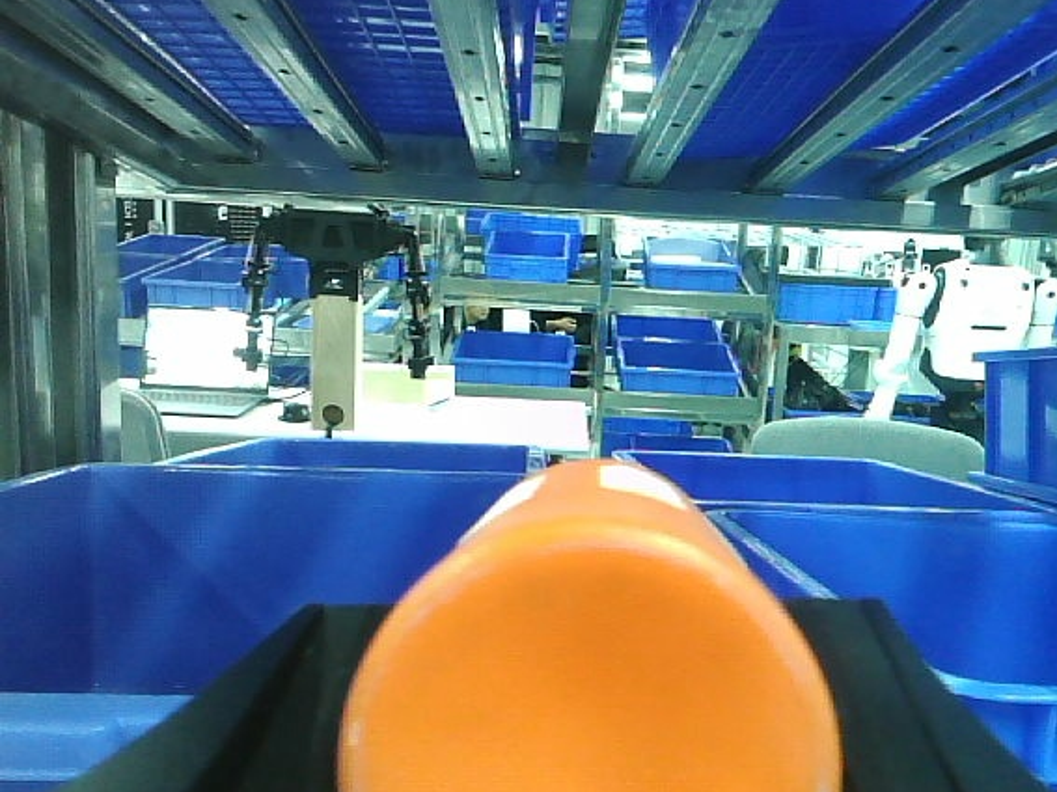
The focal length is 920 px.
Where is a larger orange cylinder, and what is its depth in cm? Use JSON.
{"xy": [590, 705], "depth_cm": 8.3}
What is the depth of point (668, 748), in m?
0.08
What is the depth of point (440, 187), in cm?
102.6
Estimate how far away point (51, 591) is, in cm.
62.3
